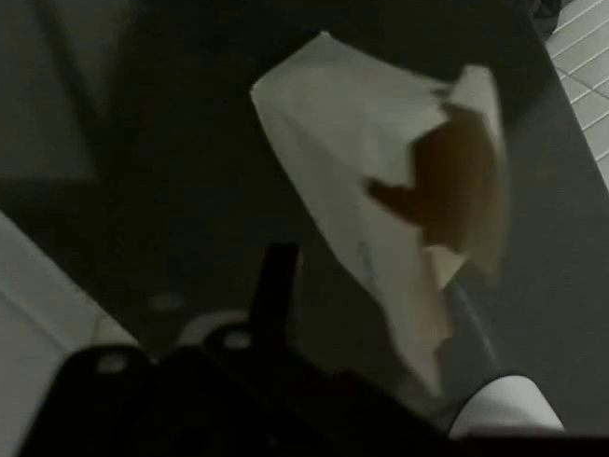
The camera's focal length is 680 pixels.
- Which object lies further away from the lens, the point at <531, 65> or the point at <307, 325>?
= point at <307, 325>
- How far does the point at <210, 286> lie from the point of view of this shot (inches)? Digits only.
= 11.3
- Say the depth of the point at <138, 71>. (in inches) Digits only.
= 9.5
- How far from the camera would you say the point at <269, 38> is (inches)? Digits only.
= 9.4
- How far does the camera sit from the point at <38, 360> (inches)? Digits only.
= 9.2
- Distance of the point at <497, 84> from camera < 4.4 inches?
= no
